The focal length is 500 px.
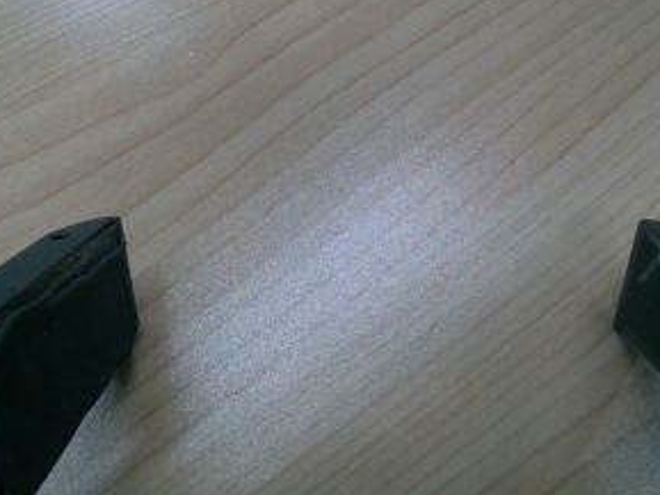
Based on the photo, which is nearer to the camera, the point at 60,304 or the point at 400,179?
the point at 60,304

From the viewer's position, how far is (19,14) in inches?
5.05

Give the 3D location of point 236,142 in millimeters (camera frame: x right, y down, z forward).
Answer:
(-21, -24, 113)

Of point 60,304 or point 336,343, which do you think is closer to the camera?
point 60,304

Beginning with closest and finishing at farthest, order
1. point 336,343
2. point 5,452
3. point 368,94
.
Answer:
point 5,452, point 336,343, point 368,94

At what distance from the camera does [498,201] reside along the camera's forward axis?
0.351ft

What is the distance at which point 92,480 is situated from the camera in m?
0.088

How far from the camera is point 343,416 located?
9.1 centimetres

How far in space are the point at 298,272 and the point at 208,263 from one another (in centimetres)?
1.8

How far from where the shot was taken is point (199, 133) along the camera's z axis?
0.115 m

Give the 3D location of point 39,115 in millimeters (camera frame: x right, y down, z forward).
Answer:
(-68, -31, 117)

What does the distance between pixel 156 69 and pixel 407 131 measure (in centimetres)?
6.3

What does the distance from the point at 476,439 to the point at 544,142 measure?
0.068 metres

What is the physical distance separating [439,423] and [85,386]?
6.0cm

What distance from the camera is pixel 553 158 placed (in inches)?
4.37

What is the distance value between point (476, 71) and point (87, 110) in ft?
0.306

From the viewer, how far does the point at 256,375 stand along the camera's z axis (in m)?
0.094

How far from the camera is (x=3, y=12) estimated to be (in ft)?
0.422

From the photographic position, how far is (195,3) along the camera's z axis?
0.425 feet

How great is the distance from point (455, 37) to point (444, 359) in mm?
81

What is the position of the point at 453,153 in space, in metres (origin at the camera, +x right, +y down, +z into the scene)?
(0.028, -0.021, 0.112)

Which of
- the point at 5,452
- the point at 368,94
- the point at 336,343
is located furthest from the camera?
the point at 368,94
